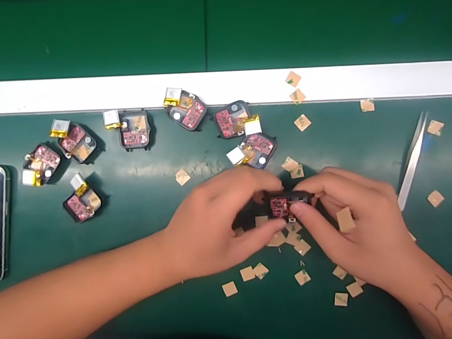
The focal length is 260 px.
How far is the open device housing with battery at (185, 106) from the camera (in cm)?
30.4
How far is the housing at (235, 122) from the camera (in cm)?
29.9
